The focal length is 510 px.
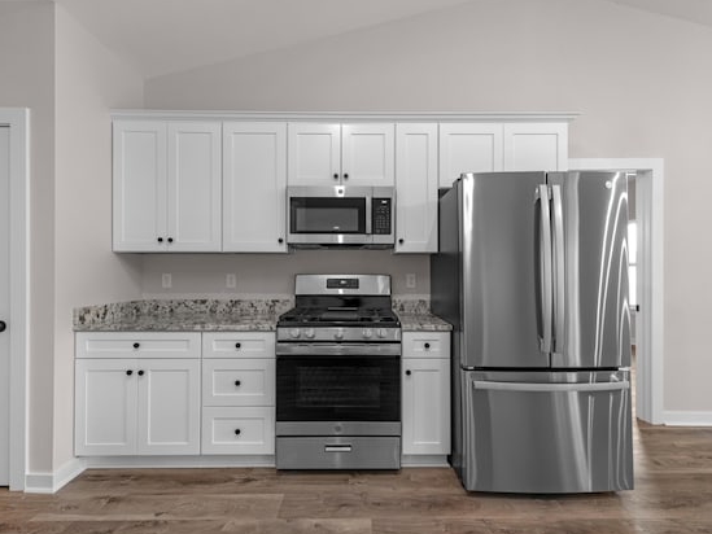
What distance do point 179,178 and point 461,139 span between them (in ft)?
6.40

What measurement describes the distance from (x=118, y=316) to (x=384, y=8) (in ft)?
9.62

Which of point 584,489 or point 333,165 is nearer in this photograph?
point 584,489

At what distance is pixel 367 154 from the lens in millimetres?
3505

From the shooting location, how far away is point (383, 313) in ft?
11.4

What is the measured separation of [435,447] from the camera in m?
3.10

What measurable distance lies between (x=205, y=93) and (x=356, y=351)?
2.36 metres

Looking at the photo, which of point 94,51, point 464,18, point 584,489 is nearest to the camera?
point 584,489

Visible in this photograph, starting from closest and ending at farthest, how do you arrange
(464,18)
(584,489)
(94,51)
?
(584,489) → (94,51) → (464,18)

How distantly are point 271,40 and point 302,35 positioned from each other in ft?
0.78

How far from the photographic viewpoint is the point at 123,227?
3.46 meters

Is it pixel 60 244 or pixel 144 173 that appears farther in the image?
pixel 144 173

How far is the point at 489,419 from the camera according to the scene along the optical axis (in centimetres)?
275

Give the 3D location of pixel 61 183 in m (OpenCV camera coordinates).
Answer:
(-1.67, -0.47, 2.89)

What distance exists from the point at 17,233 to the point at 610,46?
14.3 feet

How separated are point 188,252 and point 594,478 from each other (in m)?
2.85

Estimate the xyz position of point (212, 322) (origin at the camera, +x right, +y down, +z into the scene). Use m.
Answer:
(-0.93, 0.36, 3.27)

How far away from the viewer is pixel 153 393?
10.1 ft

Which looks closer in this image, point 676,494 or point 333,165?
point 676,494

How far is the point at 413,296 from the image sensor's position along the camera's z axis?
3.87 metres

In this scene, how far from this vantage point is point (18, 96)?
2.84 meters

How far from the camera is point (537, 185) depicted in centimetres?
271

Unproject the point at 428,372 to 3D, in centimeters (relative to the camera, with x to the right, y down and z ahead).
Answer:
(45, 65, 311)
